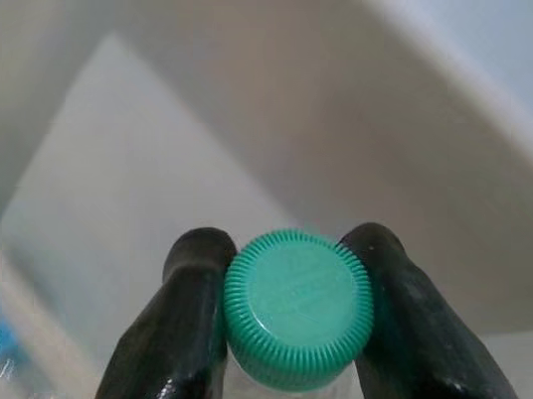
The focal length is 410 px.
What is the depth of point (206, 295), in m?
0.07
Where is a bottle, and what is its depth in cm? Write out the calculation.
Position in the image: (298, 309)
Endpoints: (231, 350), (358, 353)
Span in the image = sqrt((358 - 231)^2 + (353 - 350)^2) = 127 px
True span: about 2.3 cm
Depth = focal length * true span / span in the image = 410 * 2.3 / 127 = 7.4 cm
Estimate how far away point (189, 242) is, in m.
0.09
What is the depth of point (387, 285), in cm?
7.3
